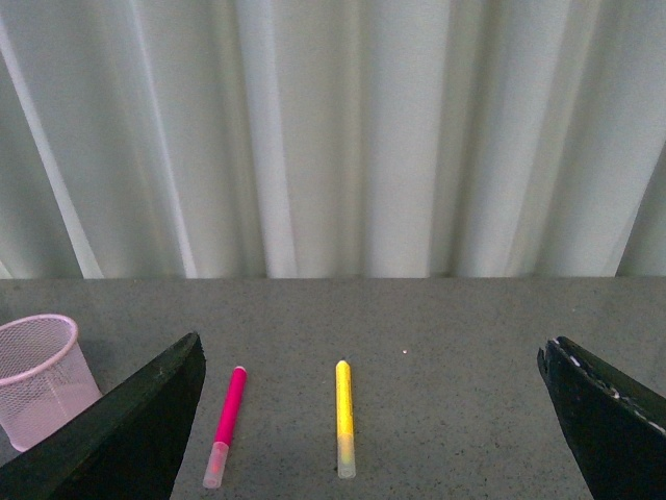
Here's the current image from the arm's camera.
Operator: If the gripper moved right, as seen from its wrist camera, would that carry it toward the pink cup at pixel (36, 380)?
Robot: no
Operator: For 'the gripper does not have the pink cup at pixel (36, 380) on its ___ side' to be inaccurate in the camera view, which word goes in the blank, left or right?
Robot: left
